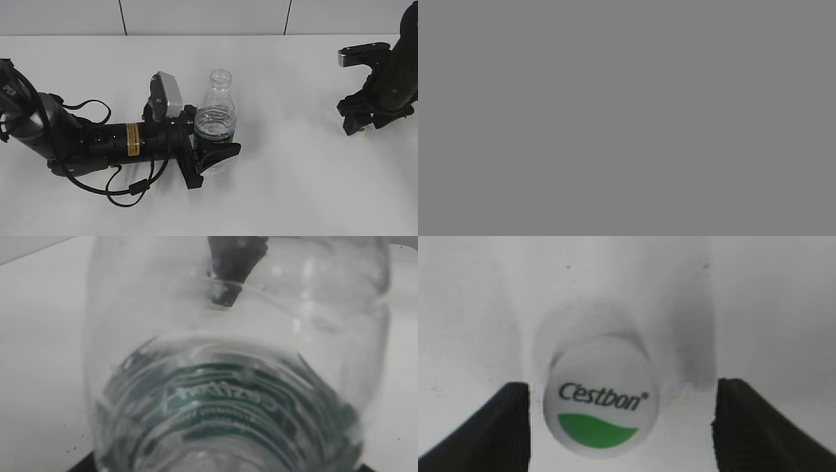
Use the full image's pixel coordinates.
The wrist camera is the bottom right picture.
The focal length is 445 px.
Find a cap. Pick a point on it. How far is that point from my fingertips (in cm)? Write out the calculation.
Where the fingertips would meet: pixel (625, 414), depth ≈ 12.1 cm
Cap: pixel (598, 406), depth ≈ 10.8 cm
Ahead = object depth - fingertip depth = 10.8 - 12.1 = -1.3 cm
Right of the fingertips ≈ -0.6 cm
Down from the fingertips ≈ -0.5 cm
Straight-line distance = sqrt(ahead^2 + right^2 + down^2) = sqrt((-1.3)^2 + (-0.6)^2 + (-0.5)^2) = 1.5 cm
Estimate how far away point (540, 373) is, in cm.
11.8
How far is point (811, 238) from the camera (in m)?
0.109
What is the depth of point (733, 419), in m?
0.105
